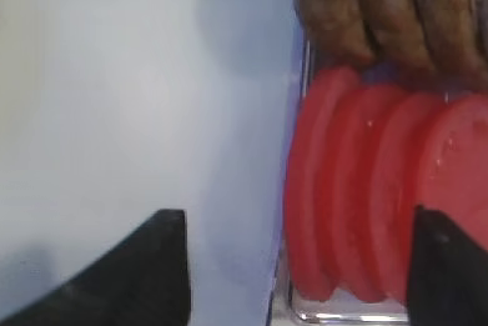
For the jaws to point directly at the slice at [333, 84], the camera frame direction is up.
To bring the tool in line with the slice at [333, 84], nudge it right.
For the fingertips to be even with the slice at [333, 84], the arm must advance 9.6 cm.
